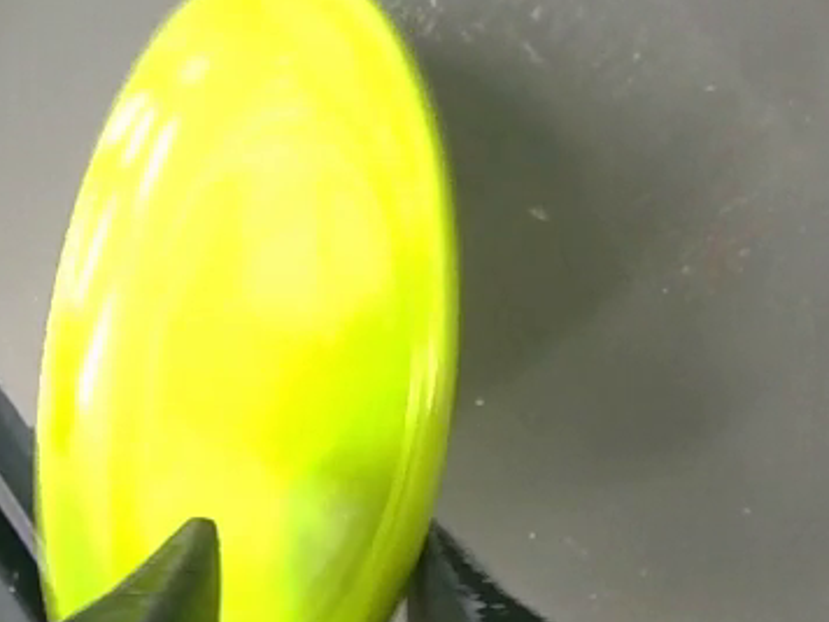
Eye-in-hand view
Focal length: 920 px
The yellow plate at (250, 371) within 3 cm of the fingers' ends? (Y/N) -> N
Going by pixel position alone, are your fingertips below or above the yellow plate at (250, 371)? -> below
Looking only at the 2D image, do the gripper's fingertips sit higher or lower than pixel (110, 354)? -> lower
